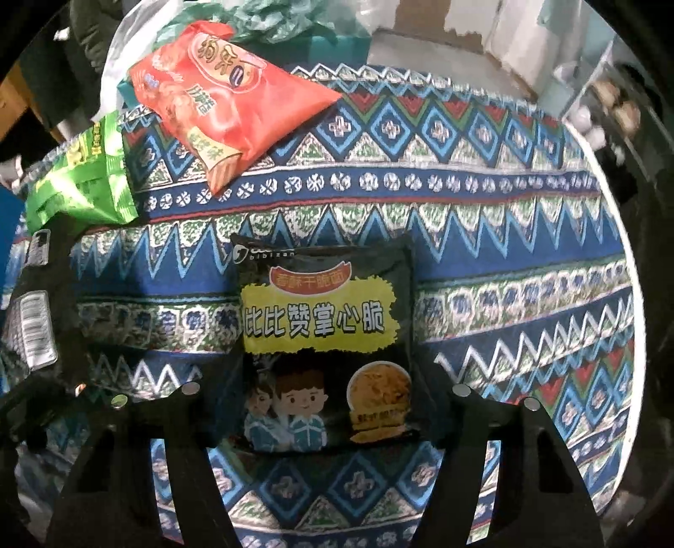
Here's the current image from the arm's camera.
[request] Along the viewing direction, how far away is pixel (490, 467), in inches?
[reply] Looks like 3.6in.
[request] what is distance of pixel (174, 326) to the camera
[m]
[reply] 0.120m, roughly.
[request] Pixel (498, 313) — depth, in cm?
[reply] It's roughly 11.9cm from the lens.
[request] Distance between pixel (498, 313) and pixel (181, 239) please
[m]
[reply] Close to 0.184m.
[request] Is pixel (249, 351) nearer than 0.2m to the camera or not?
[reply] Yes.
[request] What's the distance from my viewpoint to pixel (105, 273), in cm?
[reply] I'd estimate 12.6cm.
